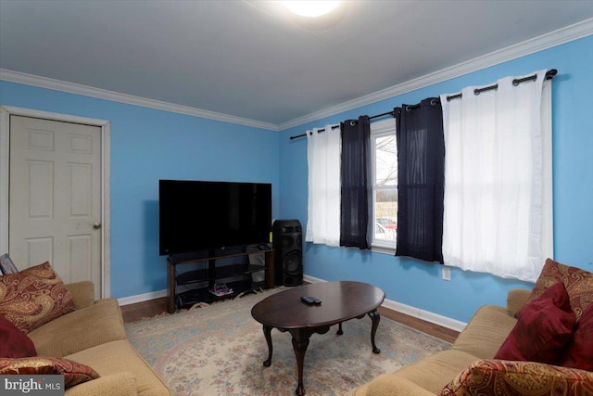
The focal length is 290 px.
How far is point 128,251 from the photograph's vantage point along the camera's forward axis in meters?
3.41

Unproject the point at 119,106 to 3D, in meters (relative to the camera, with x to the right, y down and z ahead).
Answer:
(-2.08, -1.08, 3.35)

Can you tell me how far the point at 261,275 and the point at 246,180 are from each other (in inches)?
57.1

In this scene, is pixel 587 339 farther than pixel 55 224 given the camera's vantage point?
No

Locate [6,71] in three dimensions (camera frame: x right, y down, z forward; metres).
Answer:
(-2.75, -1.20, 2.71)

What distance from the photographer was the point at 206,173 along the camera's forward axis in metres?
4.02

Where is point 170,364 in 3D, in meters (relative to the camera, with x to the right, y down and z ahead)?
(-0.94, 1.23, 2.11)

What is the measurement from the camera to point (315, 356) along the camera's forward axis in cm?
220

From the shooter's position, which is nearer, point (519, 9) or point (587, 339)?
point (587, 339)

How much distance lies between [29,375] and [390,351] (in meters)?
2.21

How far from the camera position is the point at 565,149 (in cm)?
212

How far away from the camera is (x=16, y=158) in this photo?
9.27 feet

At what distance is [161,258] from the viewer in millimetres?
3648

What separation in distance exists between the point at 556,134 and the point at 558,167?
0.25 m

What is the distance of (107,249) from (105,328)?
185 cm

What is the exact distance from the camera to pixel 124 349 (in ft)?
5.03

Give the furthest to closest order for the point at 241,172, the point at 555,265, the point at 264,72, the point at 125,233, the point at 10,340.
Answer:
the point at 241,172 > the point at 125,233 > the point at 264,72 > the point at 555,265 > the point at 10,340

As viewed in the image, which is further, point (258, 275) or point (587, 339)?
point (258, 275)

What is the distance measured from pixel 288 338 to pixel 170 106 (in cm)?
310

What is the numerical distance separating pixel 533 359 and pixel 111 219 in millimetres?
3765

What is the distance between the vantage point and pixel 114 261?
332 centimetres

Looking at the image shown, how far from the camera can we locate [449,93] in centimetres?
274

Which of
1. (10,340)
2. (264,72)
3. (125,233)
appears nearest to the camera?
(10,340)
